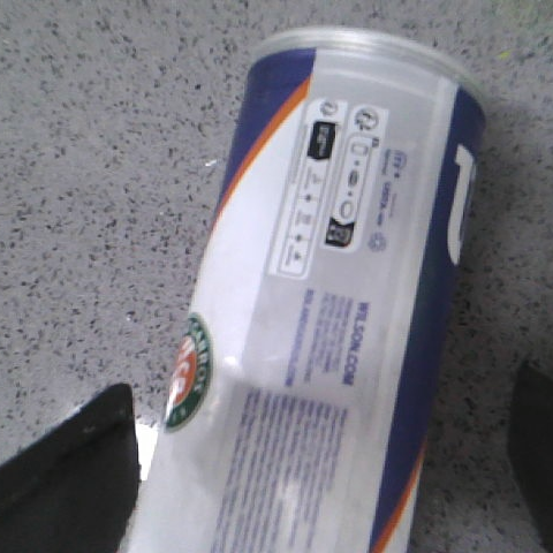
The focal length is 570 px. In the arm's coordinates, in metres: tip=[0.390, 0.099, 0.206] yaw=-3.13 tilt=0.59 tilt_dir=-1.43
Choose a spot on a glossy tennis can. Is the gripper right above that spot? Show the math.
Glossy tennis can: pixel (289, 449)
Spot straight below the gripper: (334, 415)
Gap right in the image ≈ -0.011 m
Gap up in the image ≈ -0.008 m
Image right, in the arm's axes = (cos(yaw), sin(yaw)) = (cos(-3.13), sin(-3.13)) = (-1.000, -0.012)
Image up, in the arm's axes = (-sin(yaw), cos(yaw)) = (0.012, -1.000)
Move = gap right × image right + gap up × image up = -0.011 × (-1.000, -0.012) + (-0.008) × (0.012, -1.000) = (0.011, 0.008) m
New position = tip + move = (0.390, 0.099) + (0.011, 0.008) = (0.401, 0.107) m
Distance to move = √(0.011² + 0.008²) = 0.014 m
Lined up (within 0.02 m)? 0.014 < 0.02, so yes
